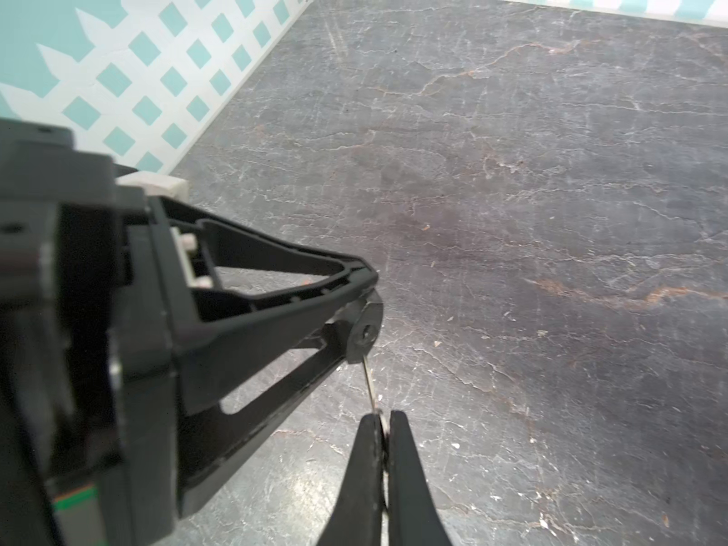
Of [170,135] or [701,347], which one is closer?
[701,347]

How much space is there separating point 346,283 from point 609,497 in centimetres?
24.5

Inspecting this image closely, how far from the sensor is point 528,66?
346 mm

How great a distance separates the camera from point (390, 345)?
288mm

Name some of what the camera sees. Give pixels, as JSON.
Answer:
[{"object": "thin silver key", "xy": [369, 382]}]

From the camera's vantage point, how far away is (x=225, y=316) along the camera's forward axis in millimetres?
78

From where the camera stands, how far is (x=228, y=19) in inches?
20.36

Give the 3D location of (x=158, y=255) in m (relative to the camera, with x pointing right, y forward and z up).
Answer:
(-0.050, 0.078, 0.004)

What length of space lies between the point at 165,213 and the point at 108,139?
50.7 centimetres

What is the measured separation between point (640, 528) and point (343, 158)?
16.01 inches

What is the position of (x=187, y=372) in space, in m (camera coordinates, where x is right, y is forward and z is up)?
(-0.035, 0.064, -0.018)

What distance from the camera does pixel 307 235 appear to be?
35.9 centimetres

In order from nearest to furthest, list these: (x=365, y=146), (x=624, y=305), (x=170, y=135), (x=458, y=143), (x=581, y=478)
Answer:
(x=581, y=478)
(x=624, y=305)
(x=458, y=143)
(x=365, y=146)
(x=170, y=135)

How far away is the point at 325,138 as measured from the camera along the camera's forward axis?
40.4 centimetres

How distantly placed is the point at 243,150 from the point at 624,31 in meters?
0.496

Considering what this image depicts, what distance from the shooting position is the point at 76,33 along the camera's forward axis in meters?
0.397

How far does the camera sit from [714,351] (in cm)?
21.2

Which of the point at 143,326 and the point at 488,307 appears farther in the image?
the point at 488,307
